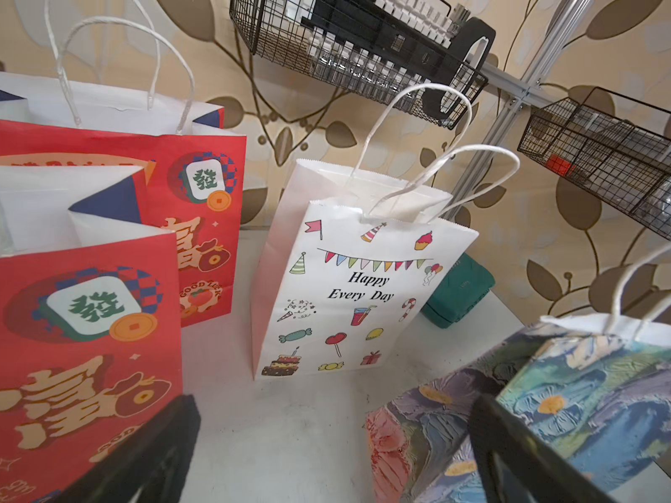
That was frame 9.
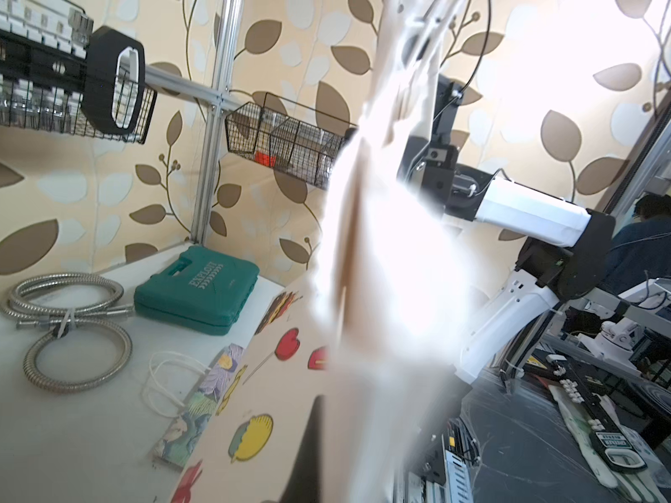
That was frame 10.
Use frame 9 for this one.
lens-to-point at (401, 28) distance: 35.5 centimetres
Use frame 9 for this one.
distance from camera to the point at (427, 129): 69.4 centimetres
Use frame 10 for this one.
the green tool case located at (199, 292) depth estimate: 58.9 centimetres
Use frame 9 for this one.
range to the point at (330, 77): 35.6 centimetres
